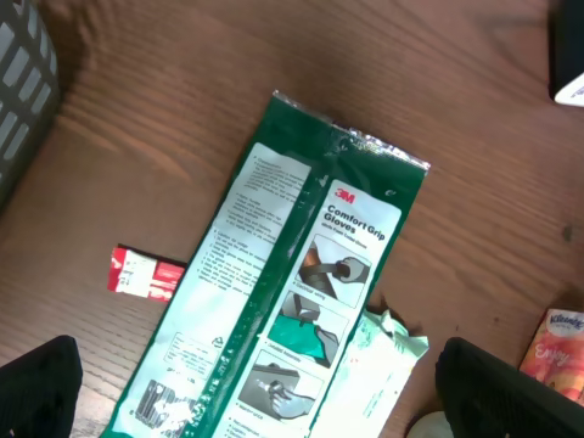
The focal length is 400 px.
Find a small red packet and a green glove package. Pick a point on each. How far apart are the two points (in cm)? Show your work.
Small red packet: at (146, 274), depth ≈ 30.4 cm
Green glove package: at (235, 371), depth ≈ 28.4 cm
Gap in the image plane ≈ 9.7 cm
Depth gap = 30.4 - 28.4 = 2.0 cm
Straight-line distance = √(gap in the image plane² + depth gap²) = √(9.7² + 2.0²) = 9.9 cm
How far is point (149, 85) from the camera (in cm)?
32.7
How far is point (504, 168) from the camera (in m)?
0.359
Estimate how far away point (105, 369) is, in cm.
29.7
